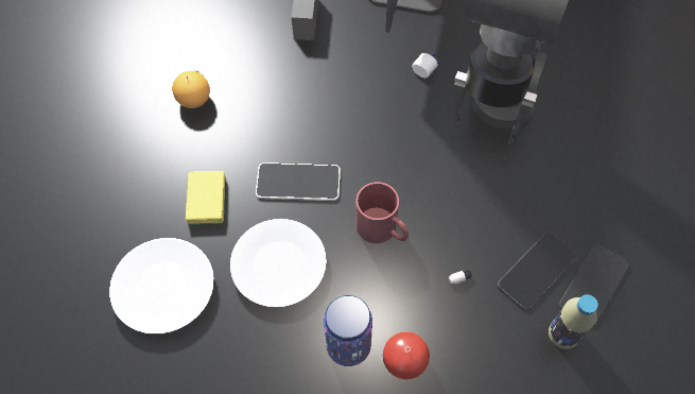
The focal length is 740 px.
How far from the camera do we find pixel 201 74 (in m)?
1.489

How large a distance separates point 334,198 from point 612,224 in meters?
0.533

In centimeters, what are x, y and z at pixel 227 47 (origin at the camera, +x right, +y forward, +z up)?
(-25.6, 159.4, 32.0)

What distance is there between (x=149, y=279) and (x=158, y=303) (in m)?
0.050

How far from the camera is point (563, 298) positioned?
1304 mm

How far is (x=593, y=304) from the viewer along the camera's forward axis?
1.147 metres

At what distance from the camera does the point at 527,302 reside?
1.302m

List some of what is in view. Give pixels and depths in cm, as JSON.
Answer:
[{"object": "phone", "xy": [298, 182], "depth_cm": 142.5}, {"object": "jar", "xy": [348, 330], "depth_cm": 113.2}, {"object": "block", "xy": [305, 7], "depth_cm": 155.5}, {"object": "sponge", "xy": [205, 198], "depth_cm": 139.0}]

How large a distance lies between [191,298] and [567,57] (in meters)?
0.928

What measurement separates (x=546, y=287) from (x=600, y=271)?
0.106 m

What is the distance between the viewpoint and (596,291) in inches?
51.57

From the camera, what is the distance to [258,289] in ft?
4.330

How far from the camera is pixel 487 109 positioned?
4.818 ft

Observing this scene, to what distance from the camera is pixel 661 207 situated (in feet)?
4.588

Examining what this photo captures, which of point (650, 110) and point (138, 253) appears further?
point (650, 110)

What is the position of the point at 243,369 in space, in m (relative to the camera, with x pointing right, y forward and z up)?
(-0.178, 1.261, -0.294)
